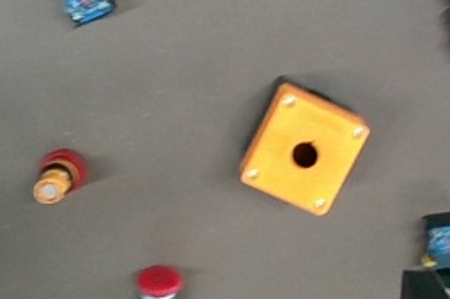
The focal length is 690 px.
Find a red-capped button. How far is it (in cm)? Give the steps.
Pixel: (158, 282)
Opposite edges: (137, 282), (181, 282)
Size in the image = 181 - 137 = 44 px
True size: about 3.7 cm
Distance = focal length * true size / size in the image = 690 * 3.7 / 44 = 58.0 cm
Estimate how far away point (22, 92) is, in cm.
56.7
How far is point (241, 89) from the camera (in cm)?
57.4
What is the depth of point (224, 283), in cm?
60.9
